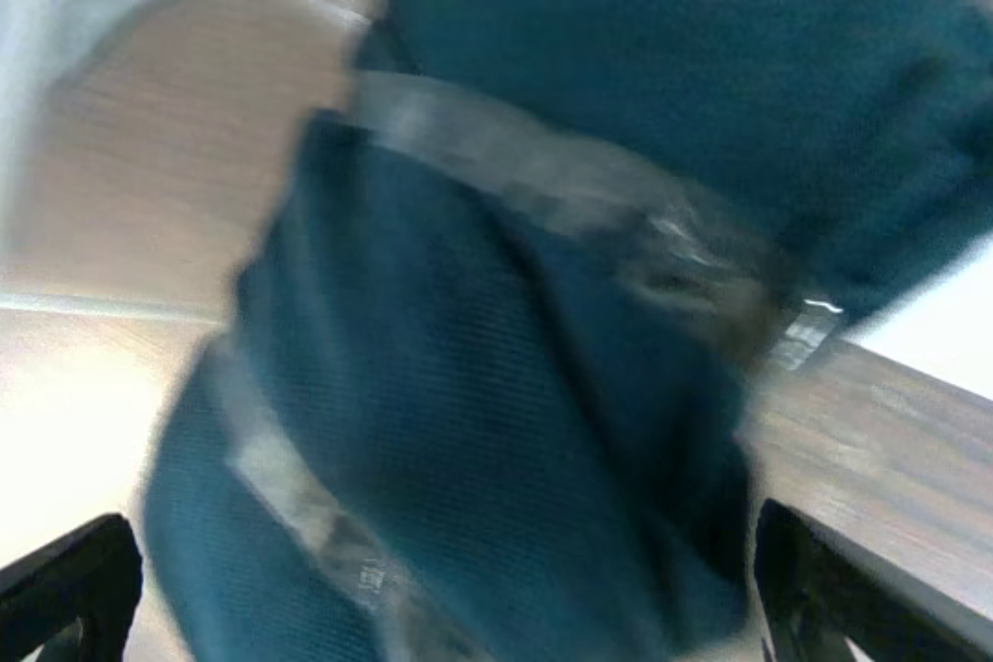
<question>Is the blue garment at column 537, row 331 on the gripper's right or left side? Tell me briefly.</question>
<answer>Right!</answer>
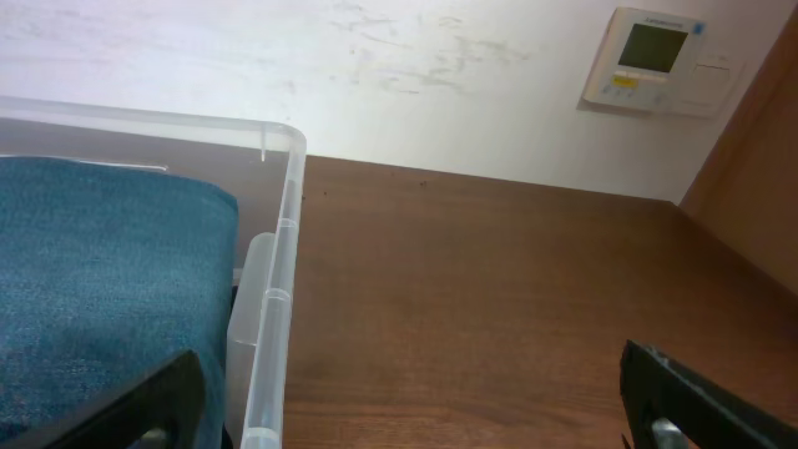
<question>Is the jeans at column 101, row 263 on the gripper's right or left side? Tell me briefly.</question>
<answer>Left!</answer>
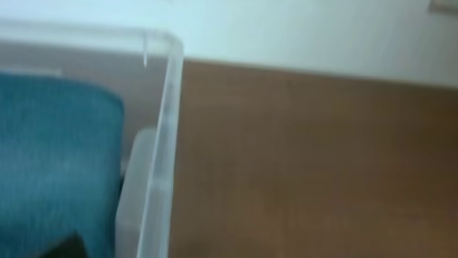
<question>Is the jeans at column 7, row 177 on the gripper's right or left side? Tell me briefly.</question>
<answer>Left!</answer>
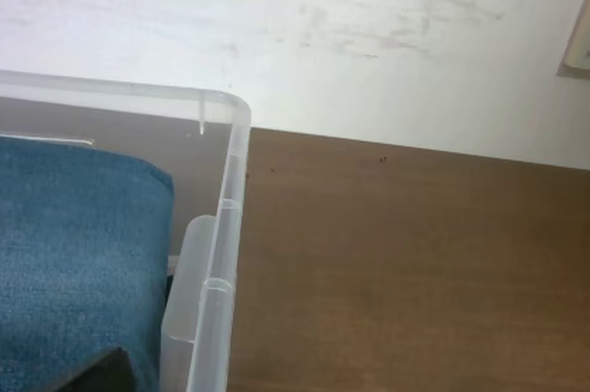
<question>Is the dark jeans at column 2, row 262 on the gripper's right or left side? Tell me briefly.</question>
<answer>Left!</answer>
